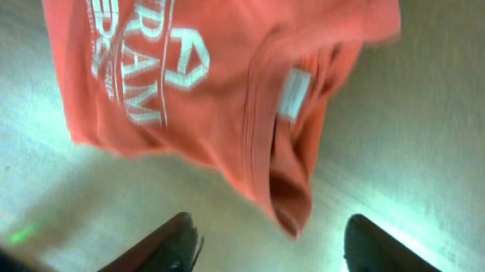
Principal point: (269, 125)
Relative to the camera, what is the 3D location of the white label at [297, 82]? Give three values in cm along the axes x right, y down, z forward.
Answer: [1.9, -2.8, 18.2]
